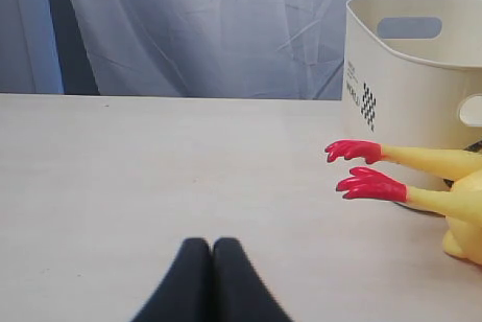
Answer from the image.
How far off are the gripper fingertips from the red feet at (367, 183)? A rough figure will do. Reply in plain English.
The red feet at (367, 183) sits 26 cm from the gripper's fingertips.

